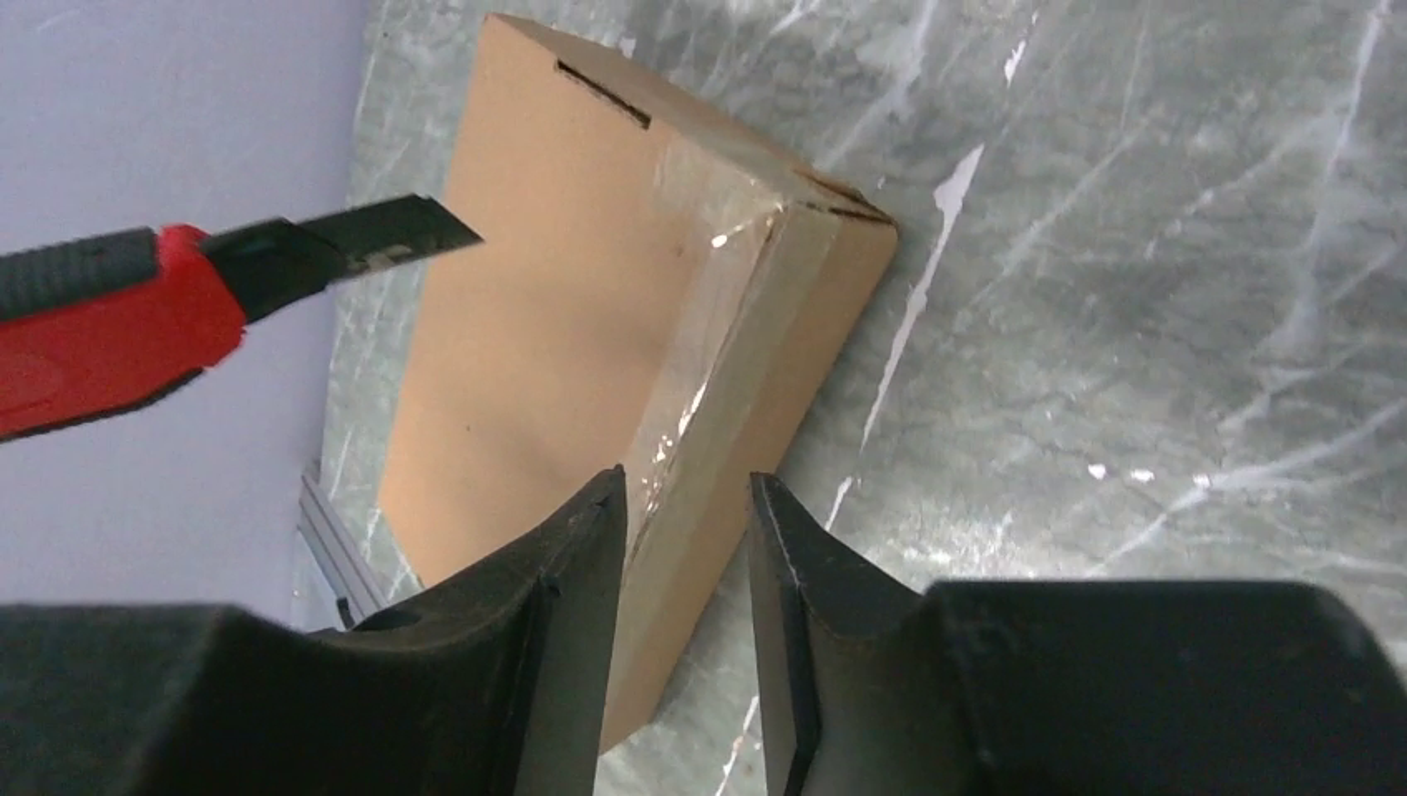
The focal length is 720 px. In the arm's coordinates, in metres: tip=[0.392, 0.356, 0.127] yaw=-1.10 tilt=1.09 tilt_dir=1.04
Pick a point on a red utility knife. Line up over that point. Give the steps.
Red utility knife: at (130, 305)
Spot straight below the gripper: (951, 446)
Error right in the image ≈ -0.051 m
Error up in the image ≈ 0.035 m
Image right, in the arm's axes = (cos(yaw), sin(yaw)) = (cos(-1.10), sin(-1.10)) = (0.454, -0.891)
Image up, in the arm's axes = (-sin(yaw), cos(yaw)) = (0.891, 0.454)
Move = error right · image right + error up · image up = -0.051 · (0.454, -0.891) + 0.035 · (0.891, 0.454) = (0.008, 0.061) m
Goal = tip + move = (0.392, 0.356) + (0.008, 0.061) = (0.400, 0.417) m
Length of the move = √(0.008² + 0.061²) = 0.062 m
Lined up before moving (within 0.02 m)? 0.062 ≥ 0.02, so no
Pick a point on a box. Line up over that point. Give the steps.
Box: at (632, 330)
Spot straight below the gripper: (951, 446)
Error right in the image ≈ -0.074 m
Error up in the image ≈ 0.037 m
Image right, in the arm's axes = (cos(yaw), sin(yaw)) = (cos(-1.10), sin(-1.10)) = (0.454, -0.891)
Image up, in the arm's axes = (-sin(yaw), cos(yaw)) = (0.891, 0.454)
Move = error right · image right + error up · image up = -0.074 · (0.454, -0.891) + 0.037 · (0.891, 0.454) = (-0.001, 0.083) m
Goal = tip + move = (0.392, 0.356) + (-0.001, 0.083) = (0.391, 0.439) m
Length of the move = √((-0.001)² + 0.083²) = 0.083 m
Lined up before moving (within 0.02 m)? 0.083 ≥ 0.02, so no
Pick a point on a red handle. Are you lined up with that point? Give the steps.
Red handle: at (105, 352)
Spot straight below the gripper: (951, 446)
Error right in the image ≈ -0.056 m
Error up in the image ≈ 0.027 m
Image right, in the arm's axes = (cos(yaw), sin(yaw)) = (cos(-1.10), sin(-1.10)) = (0.454, -0.891)
Image up, in the arm's axes = (-sin(yaw), cos(yaw)) = (0.891, 0.454)
Move = error right · image right + error up · image up = -0.056 · (0.454, -0.891) + 0.027 · (0.891, 0.454) = (-0.001, 0.062) m
Goal = tip + move = (0.392, 0.356) + (-0.001, 0.062) = (0.391, 0.418) m
Length of the move = √((-0.001)² + 0.062²) = 0.062 m
Lined up (within 0.02 m)? 0.062 ≥ 0.02, so no
